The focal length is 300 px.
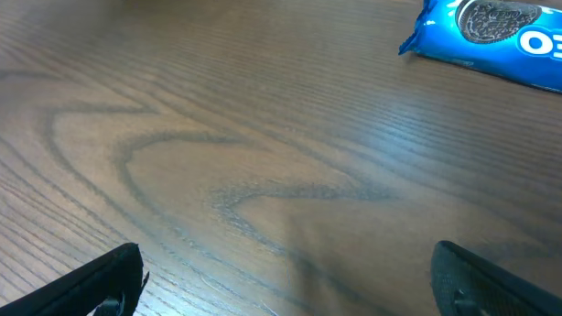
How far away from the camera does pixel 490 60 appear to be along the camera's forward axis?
7.67 inches

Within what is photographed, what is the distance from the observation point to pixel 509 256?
15.9 cm

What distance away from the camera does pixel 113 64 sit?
0.279 meters

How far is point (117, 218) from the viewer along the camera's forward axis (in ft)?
0.671

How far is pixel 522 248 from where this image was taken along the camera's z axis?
159 mm

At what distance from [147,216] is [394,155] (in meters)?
0.171

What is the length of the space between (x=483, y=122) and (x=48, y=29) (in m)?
0.427

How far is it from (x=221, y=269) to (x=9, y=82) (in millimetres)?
292

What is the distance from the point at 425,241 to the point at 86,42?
352 mm

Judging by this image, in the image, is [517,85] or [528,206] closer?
[528,206]

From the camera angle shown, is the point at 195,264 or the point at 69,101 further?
the point at 69,101

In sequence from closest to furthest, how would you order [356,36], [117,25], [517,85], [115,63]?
1. [517,85]
2. [356,36]
3. [115,63]
4. [117,25]

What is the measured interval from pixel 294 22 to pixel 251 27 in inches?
1.58

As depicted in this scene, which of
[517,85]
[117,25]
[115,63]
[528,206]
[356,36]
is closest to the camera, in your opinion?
[528,206]

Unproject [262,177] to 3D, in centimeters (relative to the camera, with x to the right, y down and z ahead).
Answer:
(-1.3, 1.3, 20.3)

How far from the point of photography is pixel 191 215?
7.77 inches

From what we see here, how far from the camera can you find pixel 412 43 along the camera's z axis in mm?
211

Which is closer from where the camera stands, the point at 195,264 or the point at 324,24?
the point at 195,264

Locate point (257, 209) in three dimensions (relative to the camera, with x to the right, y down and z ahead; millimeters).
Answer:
(-15, 33, 193)

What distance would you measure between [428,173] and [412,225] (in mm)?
36

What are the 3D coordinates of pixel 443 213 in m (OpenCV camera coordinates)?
(0.096, 0.033, 0.174)

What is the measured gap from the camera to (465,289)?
0.248 feet

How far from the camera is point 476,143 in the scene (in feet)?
0.626
